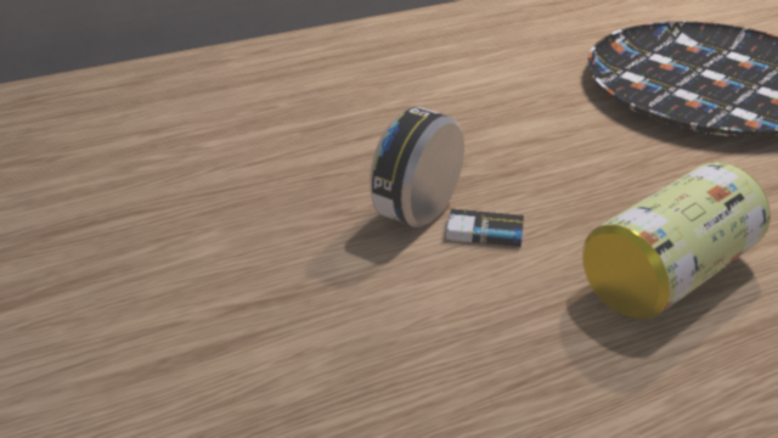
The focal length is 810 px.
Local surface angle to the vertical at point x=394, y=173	24°
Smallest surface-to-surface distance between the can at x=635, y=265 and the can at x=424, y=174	4.7 in
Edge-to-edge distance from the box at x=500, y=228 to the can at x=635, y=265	2.3 in
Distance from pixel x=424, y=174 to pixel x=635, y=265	6.2 in
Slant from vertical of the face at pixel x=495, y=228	89°
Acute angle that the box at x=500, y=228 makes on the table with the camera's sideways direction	10°
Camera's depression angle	36°
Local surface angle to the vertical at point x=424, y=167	0°
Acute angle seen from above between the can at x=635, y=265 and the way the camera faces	52°
